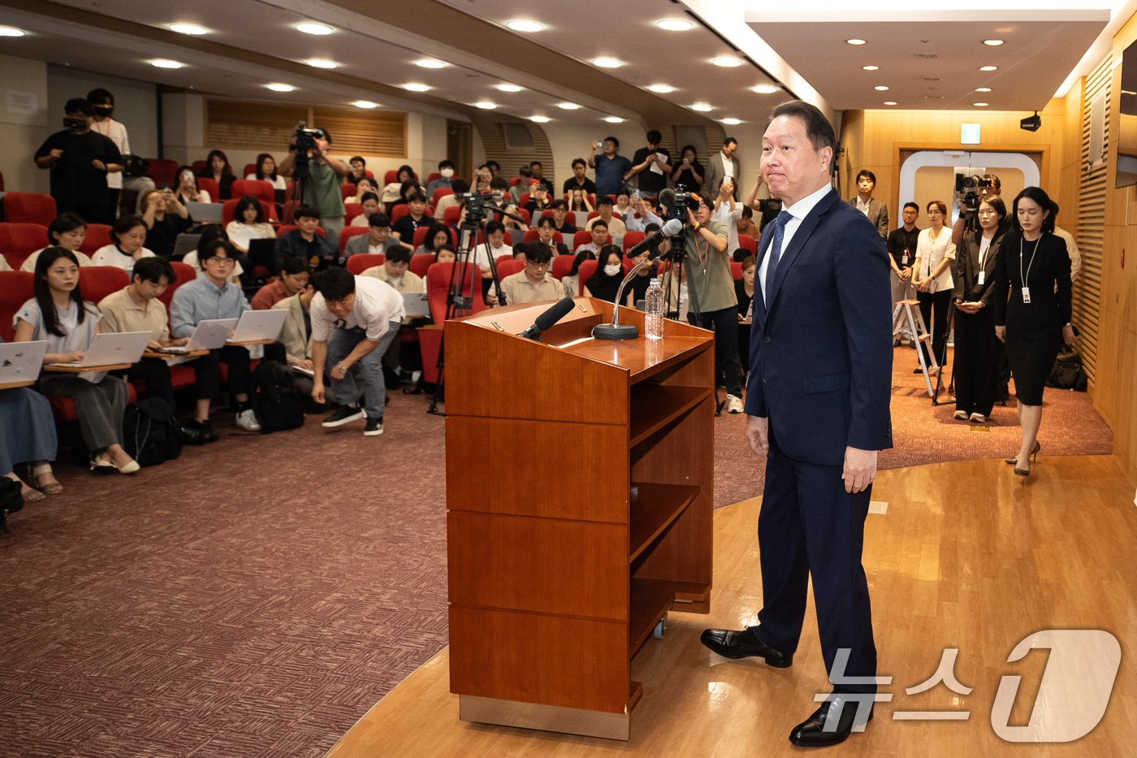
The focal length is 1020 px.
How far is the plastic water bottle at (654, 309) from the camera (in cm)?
324.4
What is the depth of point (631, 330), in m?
3.207
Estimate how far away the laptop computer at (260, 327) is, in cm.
625.0
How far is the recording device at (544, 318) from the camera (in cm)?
270.7
